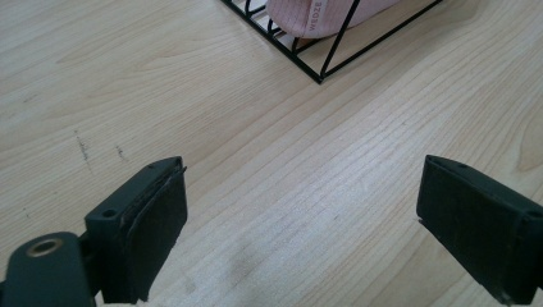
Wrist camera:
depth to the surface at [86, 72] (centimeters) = 22
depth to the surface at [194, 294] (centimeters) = 14
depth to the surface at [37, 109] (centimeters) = 21
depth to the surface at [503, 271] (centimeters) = 7
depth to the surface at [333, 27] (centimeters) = 20
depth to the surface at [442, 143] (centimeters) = 17
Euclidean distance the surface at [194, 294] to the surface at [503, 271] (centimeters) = 13
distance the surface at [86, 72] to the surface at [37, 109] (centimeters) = 4
